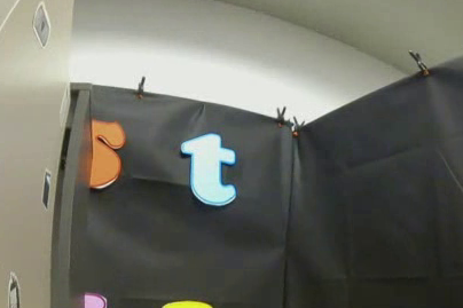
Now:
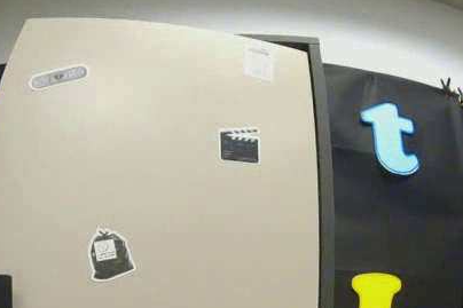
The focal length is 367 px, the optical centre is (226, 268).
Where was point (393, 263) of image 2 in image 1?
[205, 291]
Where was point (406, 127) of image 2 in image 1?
[227, 158]
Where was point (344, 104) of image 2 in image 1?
[166, 136]
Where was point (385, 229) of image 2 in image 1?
[197, 258]
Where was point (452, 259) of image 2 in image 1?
[268, 285]
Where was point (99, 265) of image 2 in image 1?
moved
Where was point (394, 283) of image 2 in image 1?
out of view
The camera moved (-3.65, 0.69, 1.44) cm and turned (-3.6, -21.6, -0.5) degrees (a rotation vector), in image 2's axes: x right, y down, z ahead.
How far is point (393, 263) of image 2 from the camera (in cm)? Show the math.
Match in image 1: (205, 291)
Lens distortion: too large to triangulate
Depth ≈ 25.2 cm
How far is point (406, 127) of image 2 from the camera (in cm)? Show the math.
Match in image 1: (227, 158)
Lens distortion: too large to triangulate
Depth ≈ 25.2 cm
